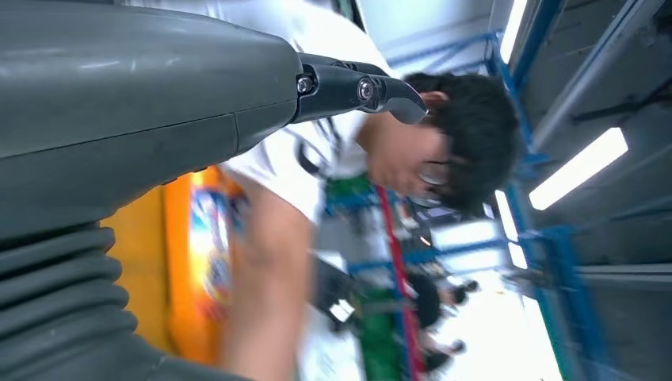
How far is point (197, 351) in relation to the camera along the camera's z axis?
42.1 centimetres
